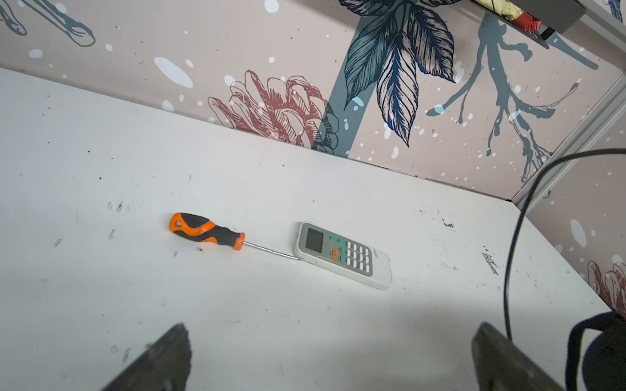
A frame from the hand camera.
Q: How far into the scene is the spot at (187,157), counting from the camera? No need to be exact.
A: 43 cm
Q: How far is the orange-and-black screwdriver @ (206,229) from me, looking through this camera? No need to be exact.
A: 33 cm
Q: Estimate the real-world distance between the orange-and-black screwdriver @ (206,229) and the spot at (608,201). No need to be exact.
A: 87 cm
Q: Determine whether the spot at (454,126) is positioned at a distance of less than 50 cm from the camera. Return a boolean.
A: False
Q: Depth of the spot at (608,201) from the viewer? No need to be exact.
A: 64 cm
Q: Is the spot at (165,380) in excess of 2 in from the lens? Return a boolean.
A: True
